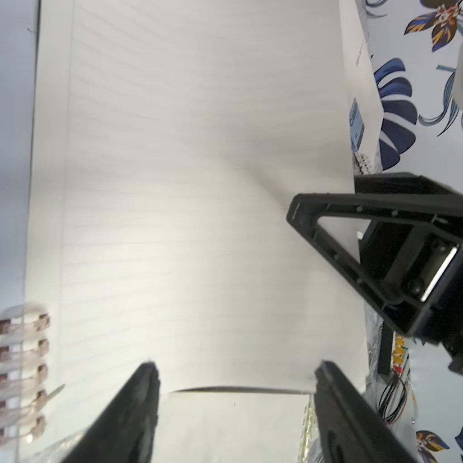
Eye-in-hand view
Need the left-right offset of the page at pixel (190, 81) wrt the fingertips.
Left 32 millimetres
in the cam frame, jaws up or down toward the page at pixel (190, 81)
Up
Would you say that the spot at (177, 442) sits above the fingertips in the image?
No
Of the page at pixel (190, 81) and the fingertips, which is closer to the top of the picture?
The page at pixel (190, 81)
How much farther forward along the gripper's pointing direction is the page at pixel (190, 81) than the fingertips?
147 millimetres
